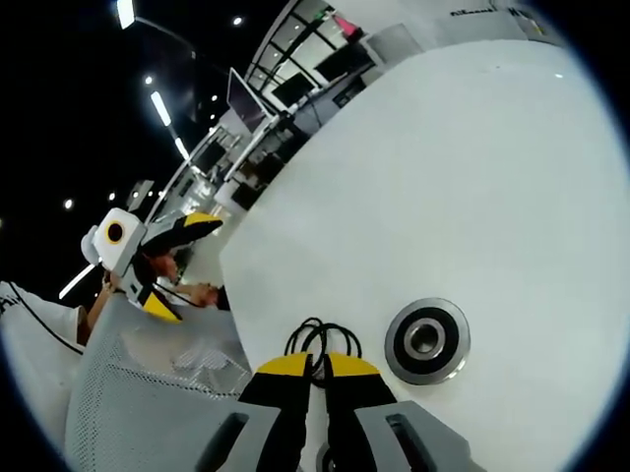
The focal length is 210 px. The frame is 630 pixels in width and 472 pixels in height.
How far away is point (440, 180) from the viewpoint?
0.468ft

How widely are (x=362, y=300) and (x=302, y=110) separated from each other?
2.261m

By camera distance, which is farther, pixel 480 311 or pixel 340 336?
pixel 340 336

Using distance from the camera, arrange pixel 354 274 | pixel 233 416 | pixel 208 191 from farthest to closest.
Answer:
pixel 208 191, pixel 354 274, pixel 233 416

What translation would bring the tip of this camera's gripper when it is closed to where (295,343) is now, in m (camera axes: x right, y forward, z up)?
(-0.021, 0.028, -0.013)

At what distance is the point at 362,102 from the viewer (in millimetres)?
445

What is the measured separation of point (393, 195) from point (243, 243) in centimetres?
30.0

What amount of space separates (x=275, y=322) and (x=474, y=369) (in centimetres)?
16.7

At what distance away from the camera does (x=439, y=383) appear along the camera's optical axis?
7.1 cm

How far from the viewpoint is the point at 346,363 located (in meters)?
0.088

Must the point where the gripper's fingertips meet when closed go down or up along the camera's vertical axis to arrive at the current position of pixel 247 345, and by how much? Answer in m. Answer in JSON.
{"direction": "down", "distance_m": 0.039}

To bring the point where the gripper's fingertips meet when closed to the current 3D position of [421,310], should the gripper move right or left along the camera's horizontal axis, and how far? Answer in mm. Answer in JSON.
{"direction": "right", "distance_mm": 45}

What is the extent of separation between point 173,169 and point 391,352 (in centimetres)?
581.4

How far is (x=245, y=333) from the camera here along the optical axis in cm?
20.9

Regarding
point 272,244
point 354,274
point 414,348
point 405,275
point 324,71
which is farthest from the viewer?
point 324,71

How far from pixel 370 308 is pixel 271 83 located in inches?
190.10

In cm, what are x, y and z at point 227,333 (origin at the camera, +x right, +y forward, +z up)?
(-12.4, 25.1, -11.6)

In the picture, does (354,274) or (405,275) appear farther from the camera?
(354,274)

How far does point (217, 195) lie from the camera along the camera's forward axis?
3.316 metres

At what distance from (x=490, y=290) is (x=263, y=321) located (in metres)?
0.197

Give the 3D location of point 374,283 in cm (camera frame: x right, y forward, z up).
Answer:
(3.9, 13.7, -2.3)

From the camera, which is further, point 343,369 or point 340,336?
point 340,336

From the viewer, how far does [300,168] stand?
0.410 meters

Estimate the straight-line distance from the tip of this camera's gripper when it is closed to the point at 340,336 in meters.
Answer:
0.013

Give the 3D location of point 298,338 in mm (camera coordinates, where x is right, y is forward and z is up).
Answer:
(-15, 155, -71)

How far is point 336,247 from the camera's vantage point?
0.616ft

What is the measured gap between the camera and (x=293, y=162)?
479 millimetres
